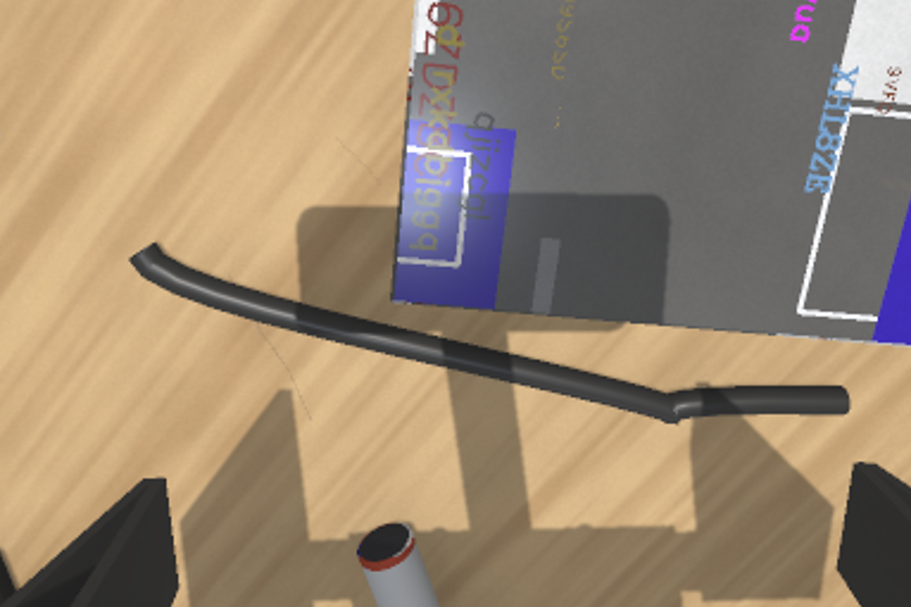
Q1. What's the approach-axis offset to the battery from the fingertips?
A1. Approx. 6.3cm.

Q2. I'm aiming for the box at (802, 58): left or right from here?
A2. Right.

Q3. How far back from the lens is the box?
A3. Approx. 13.5cm.

